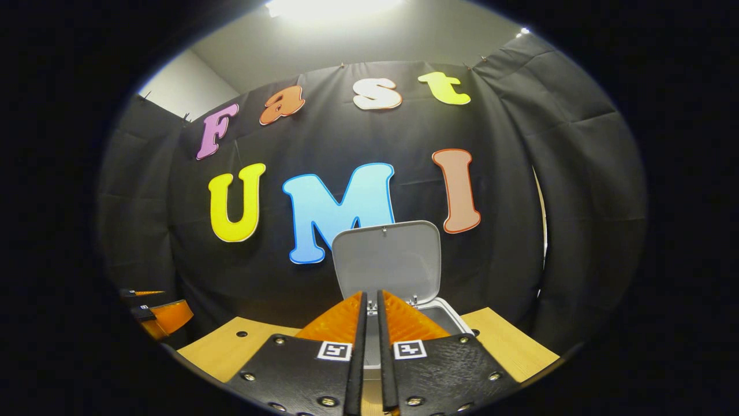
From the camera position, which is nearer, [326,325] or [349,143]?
[326,325]

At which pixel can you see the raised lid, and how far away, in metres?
(385, 259), 0.307 metres

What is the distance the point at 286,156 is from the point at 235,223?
322mm

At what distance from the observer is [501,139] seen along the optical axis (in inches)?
20.54

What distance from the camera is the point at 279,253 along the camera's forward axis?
20.86 inches

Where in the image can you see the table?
[502, 341]

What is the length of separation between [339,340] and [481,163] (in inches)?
26.67

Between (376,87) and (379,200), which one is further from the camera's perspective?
(376,87)

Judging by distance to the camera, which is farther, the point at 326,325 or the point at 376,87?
the point at 376,87

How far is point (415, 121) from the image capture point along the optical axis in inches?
21.80

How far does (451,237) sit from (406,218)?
0.168 metres

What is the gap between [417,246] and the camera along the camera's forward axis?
30.2cm

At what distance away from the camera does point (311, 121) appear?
0.563 m

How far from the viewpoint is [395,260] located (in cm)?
30.7

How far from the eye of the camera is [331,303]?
535 mm

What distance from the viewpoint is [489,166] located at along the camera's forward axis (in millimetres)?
539

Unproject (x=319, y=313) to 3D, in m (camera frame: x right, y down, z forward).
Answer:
(-0.176, 0.393, 0.538)

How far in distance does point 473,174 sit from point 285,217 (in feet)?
2.068

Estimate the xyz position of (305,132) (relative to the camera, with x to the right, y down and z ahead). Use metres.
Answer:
(-0.227, -0.320, 0.558)
